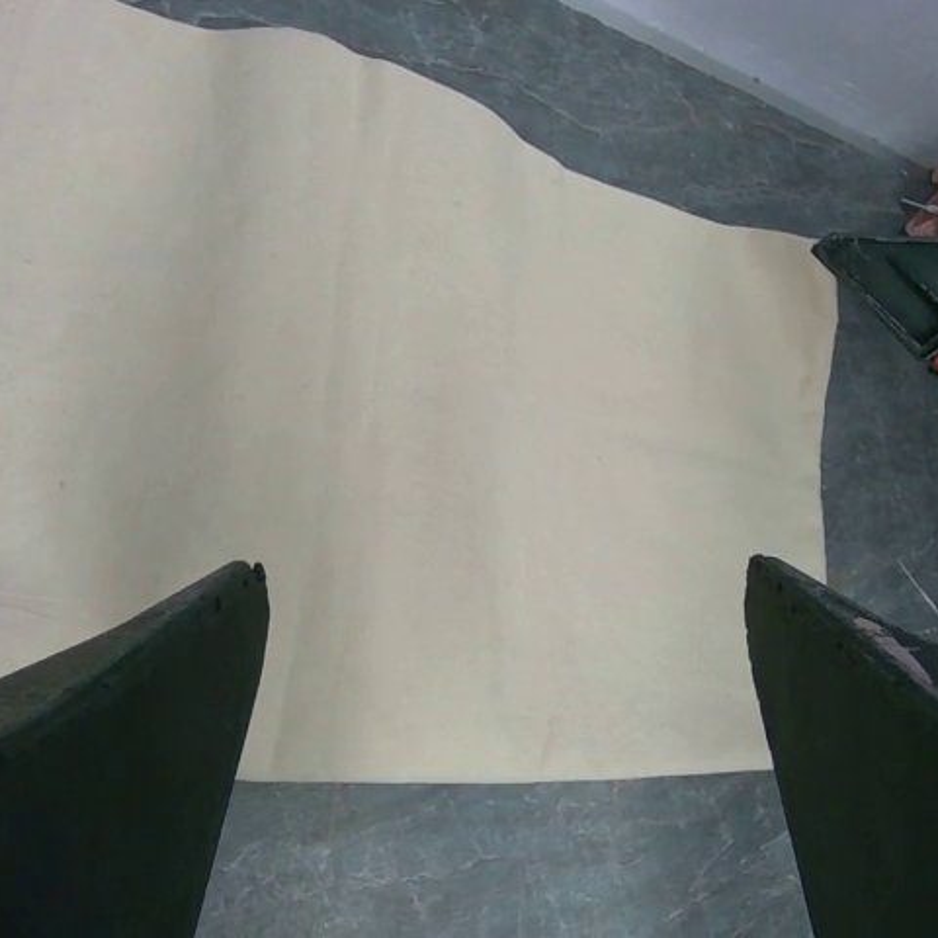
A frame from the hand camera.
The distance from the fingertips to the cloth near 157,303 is 9.6 in.
